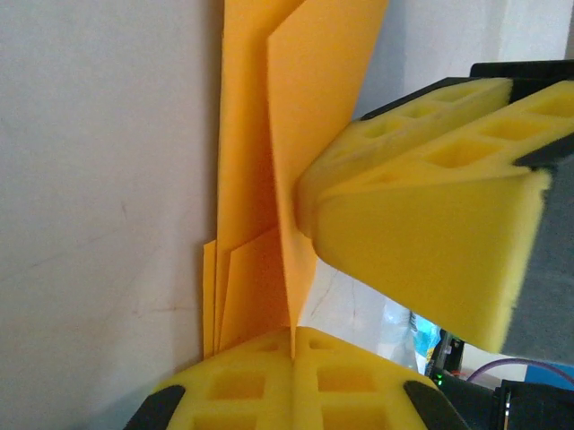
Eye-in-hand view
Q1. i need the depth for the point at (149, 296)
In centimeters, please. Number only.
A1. 6.4

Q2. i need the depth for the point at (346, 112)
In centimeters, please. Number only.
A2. 10.2

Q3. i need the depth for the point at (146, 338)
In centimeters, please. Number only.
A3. 6.4

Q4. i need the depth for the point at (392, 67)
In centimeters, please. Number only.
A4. 15.5

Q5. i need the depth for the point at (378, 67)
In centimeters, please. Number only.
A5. 14.2

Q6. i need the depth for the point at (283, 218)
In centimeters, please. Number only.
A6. 7.8

